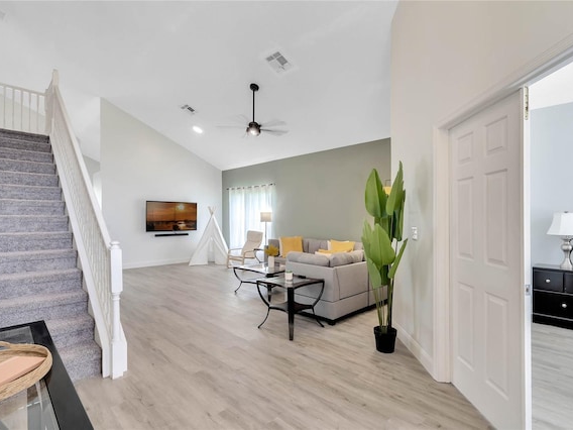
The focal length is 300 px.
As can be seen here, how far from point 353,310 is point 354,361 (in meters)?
1.27

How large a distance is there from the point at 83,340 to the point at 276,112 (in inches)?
182

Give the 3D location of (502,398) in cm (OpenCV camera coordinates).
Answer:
(126, 106, 169)

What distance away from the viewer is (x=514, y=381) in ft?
5.29

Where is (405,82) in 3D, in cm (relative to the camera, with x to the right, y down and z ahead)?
(123, -137, 304)

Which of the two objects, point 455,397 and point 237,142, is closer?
point 455,397

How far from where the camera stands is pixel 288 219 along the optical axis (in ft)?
24.7

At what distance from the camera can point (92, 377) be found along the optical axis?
241cm

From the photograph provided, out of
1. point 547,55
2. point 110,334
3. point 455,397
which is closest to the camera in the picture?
point 547,55

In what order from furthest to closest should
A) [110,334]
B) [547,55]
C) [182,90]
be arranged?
[182,90], [110,334], [547,55]

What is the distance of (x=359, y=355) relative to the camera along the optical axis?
275cm

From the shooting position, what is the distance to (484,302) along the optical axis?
6.17 ft

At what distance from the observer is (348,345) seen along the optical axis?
9.76ft

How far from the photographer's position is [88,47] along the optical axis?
519cm

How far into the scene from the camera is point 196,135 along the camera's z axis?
7582 mm

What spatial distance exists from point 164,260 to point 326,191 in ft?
15.3

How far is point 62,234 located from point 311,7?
3.78m

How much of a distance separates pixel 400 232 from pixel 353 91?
287 cm

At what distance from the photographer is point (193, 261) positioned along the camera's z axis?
787cm

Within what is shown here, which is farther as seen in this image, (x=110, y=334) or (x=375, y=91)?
(x=375, y=91)

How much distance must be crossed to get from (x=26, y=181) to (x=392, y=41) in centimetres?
467

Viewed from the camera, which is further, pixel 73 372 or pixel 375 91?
pixel 375 91

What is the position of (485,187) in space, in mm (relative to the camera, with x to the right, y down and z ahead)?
(1277, -177, 1870)
